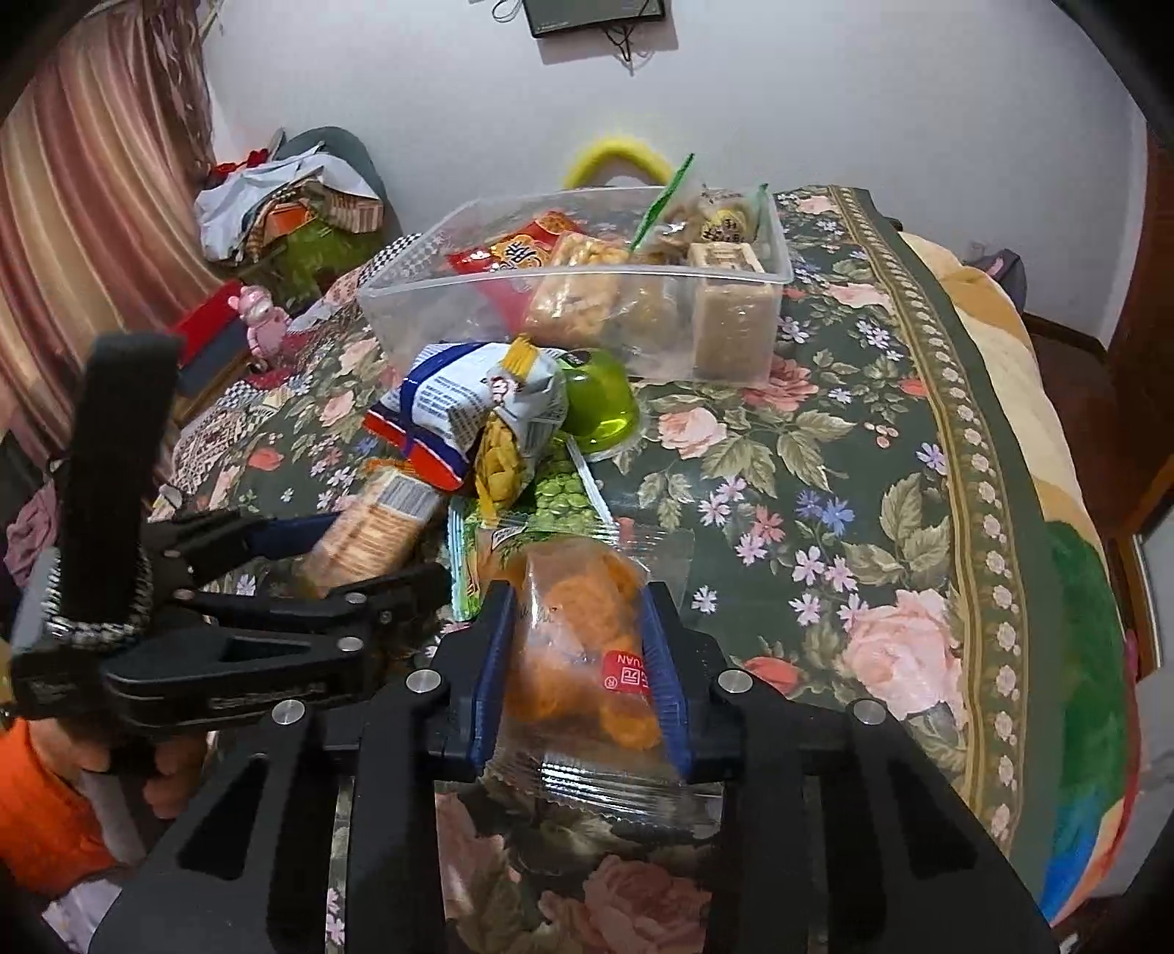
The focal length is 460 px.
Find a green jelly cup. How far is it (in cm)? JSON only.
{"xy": [599, 404], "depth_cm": 20.7}
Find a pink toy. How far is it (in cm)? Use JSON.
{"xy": [261, 323], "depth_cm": 84.8}
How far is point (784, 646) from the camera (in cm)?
14.0
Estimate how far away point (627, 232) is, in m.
0.319
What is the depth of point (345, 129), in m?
1.149
